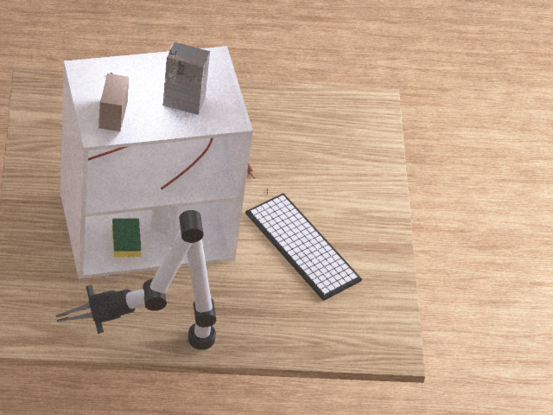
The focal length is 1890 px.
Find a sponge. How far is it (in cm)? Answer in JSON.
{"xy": [126, 237], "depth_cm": 504.0}
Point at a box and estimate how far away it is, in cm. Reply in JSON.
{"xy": [186, 78], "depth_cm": 463.3}
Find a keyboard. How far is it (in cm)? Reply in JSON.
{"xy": [303, 246], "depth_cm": 511.8}
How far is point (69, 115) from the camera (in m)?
4.801
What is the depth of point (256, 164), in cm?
532.0
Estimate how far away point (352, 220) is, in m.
5.220
